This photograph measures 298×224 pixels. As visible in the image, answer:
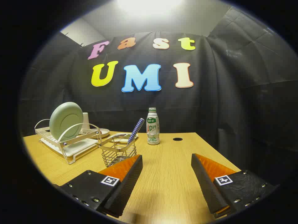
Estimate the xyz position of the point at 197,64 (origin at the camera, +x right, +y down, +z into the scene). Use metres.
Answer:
(0.441, -0.537, 0.800)

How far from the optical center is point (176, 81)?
0.833 m

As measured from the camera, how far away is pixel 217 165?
0.084m

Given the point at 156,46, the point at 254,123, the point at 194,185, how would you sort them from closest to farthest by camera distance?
the point at 194,185, the point at 254,123, the point at 156,46

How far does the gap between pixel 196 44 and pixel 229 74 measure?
0.595 metres

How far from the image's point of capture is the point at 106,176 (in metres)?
0.072

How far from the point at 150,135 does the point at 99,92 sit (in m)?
0.737

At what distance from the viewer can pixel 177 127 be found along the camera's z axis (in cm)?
82.0

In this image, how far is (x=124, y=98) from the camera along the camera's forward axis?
34.32 inches

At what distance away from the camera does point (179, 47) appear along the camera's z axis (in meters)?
0.835

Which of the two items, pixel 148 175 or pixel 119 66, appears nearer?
pixel 148 175

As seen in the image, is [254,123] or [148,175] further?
[254,123]

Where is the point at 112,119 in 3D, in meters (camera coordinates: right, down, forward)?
(-0.329, 0.068, 0.878)

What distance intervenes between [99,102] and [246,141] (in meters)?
1.236

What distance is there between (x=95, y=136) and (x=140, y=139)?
0.275m

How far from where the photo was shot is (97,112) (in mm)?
894

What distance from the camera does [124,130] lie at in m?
0.867
